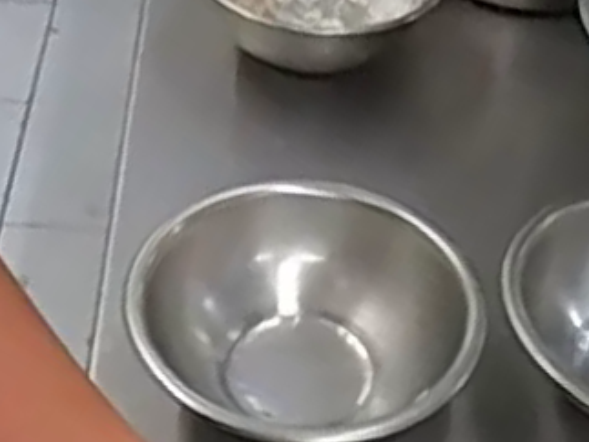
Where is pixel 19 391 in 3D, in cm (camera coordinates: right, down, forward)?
(-7.5, 4.6, 32.6)

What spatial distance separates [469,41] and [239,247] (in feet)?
1.003

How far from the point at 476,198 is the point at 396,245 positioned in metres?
0.239

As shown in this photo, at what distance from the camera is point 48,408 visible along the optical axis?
32.5 centimetres

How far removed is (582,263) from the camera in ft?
1.898

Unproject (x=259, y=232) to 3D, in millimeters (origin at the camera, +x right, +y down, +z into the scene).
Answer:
(-16, 6, 555)

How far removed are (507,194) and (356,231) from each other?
239mm

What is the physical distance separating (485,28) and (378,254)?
0.883 ft

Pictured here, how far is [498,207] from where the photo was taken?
2.606 ft

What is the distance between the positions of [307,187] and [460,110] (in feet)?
0.805

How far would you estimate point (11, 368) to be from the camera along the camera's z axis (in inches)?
12.99

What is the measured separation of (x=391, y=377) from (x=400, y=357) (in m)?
0.010

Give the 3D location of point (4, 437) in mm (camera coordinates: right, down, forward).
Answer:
(-77, 58, 319)

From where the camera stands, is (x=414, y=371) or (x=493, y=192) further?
(x=493, y=192)

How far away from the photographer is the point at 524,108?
30.63 inches

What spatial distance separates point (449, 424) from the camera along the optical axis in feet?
1.817

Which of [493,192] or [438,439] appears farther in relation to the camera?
[493,192]

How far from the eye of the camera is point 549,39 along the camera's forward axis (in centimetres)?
77.8

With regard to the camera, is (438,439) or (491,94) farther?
(491,94)

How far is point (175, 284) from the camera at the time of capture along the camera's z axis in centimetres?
54.2

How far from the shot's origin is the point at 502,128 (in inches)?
30.93
